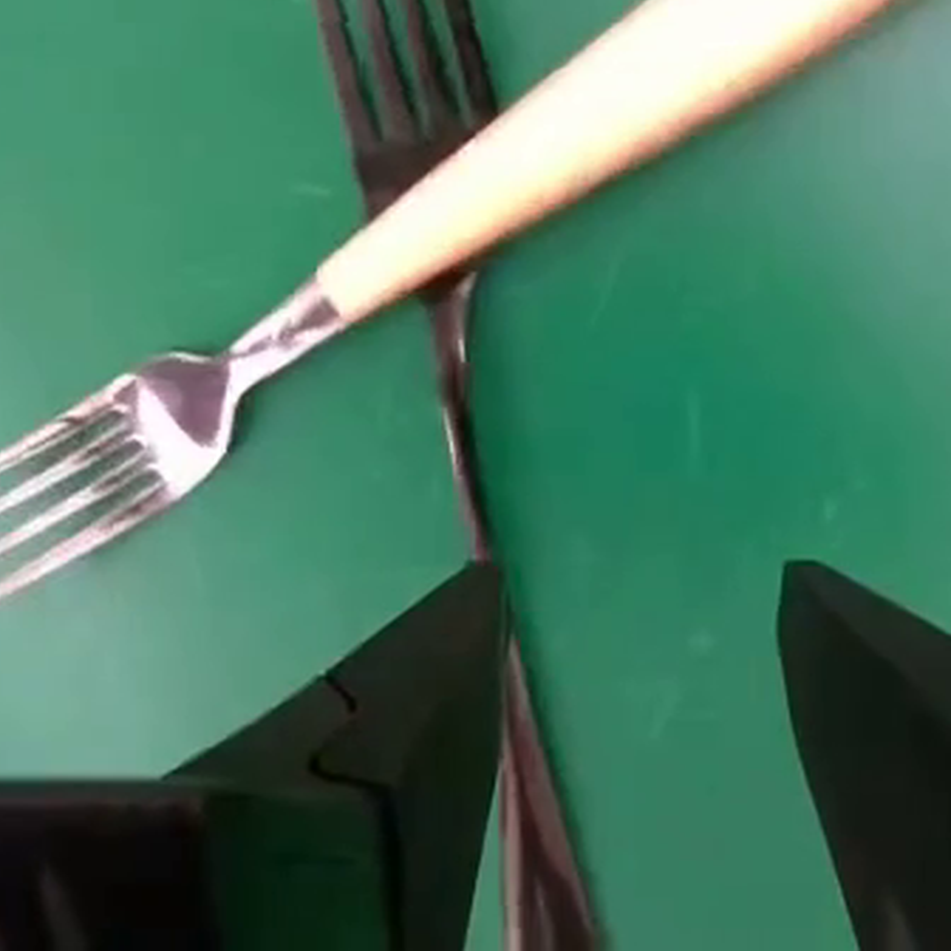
<question>Working up from the photo's lower edge, would the dark fork at (462, 414) be met sooner than the tan-handled fork at (462, 216)?</question>
<answer>Yes.</answer>
<question>A graduated filter darkens the photo progressively toward its top edge. Which of the tan-handled fork at (462, 216) or the dark fork at (462, 414) gets darkened more?</question>
<answer>The tan-handled fork.</answer>
